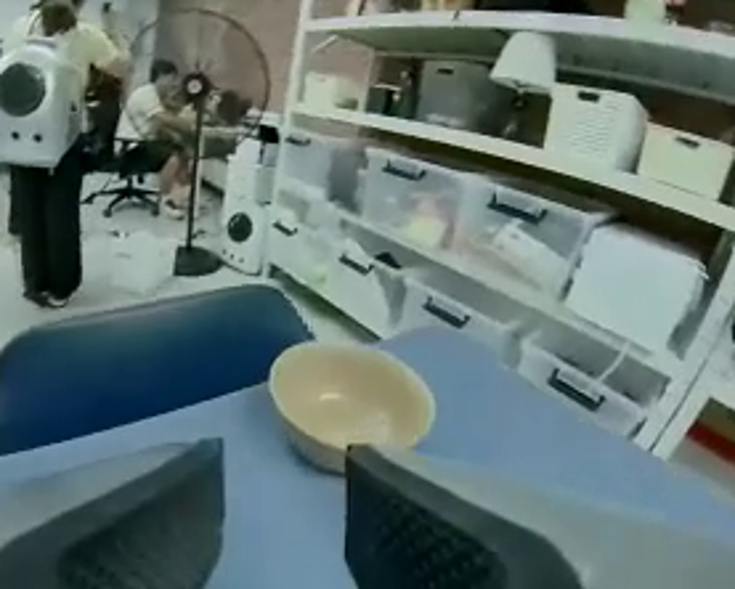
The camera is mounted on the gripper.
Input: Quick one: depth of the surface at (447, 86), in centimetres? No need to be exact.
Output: 134 centimetres
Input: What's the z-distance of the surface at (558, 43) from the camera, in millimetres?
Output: 1209 millimetres
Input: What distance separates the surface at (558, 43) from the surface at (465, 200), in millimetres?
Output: 657 millimetres
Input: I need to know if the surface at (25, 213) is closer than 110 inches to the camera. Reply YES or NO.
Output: YES
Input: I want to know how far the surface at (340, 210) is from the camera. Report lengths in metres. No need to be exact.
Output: 1.73 metres
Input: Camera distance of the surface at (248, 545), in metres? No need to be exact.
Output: 0.21 metres
